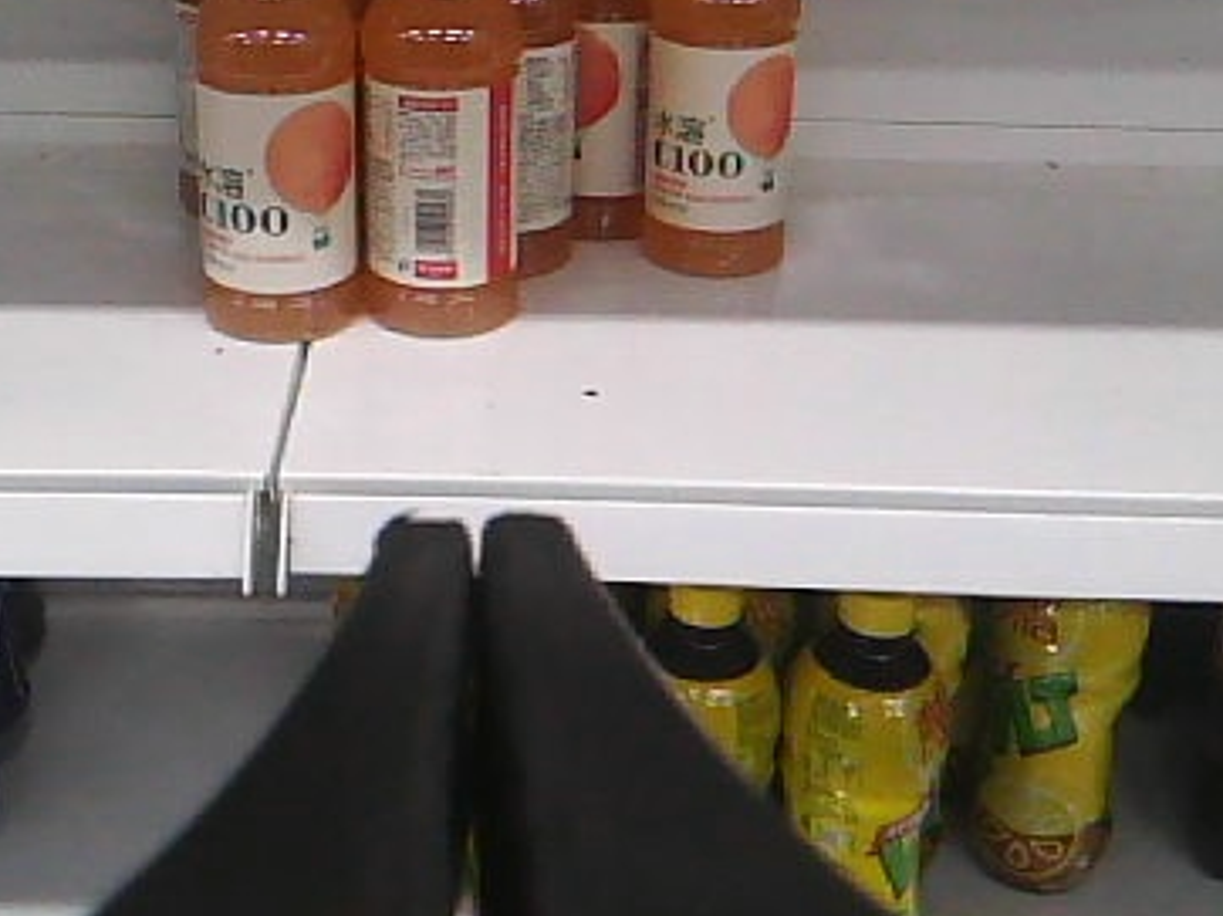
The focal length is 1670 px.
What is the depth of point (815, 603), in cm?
70.2
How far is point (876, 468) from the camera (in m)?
0.58
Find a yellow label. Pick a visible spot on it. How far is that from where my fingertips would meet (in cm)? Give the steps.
Where the fingertips would meet: pixel (466, 637), depth ≈ 12.0 cm
Yellow label: pixel (859, 755), depth ≈ 67.5 cm
Ahead = object depth − fingertip depth = 67.5 − 12.0 = 55.5 cm
Right of the fingertips ≈ 15.8 cm
Down from the fingertips ≈ 18.5 cm
Distance = √(ahead² + right² + down²) = √(55.5² + 15.8² + 18.5²) = 60.6 cm
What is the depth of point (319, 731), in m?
0.09
